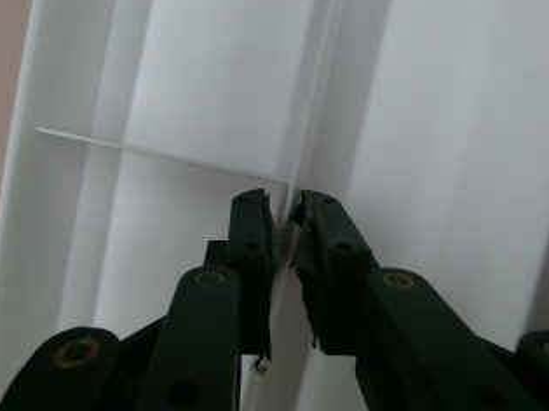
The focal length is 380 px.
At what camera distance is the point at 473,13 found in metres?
0.110

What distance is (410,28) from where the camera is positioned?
0.114 m

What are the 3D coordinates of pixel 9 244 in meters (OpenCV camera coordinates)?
(-0.079, 0.012, 0.107)

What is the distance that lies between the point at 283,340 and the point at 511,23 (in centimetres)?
11.4

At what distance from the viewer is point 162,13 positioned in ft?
0.431

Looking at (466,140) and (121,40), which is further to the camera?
(121,40)

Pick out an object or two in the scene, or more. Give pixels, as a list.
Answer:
- cross partition (142,152)

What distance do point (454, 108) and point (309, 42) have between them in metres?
0.048

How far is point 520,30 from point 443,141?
1.40 inches

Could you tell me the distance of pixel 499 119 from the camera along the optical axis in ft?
0.359

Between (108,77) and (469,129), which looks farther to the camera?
(108,77)

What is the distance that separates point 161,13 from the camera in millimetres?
132

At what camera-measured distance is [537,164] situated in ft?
0.354

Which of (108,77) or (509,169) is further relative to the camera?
(108,77)

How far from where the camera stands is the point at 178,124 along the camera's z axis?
127 millimetres

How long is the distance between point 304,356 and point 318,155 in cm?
6.4

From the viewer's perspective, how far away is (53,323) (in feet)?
0.416

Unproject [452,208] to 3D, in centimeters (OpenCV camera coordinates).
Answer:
(5.1, 0.1, 11.3)
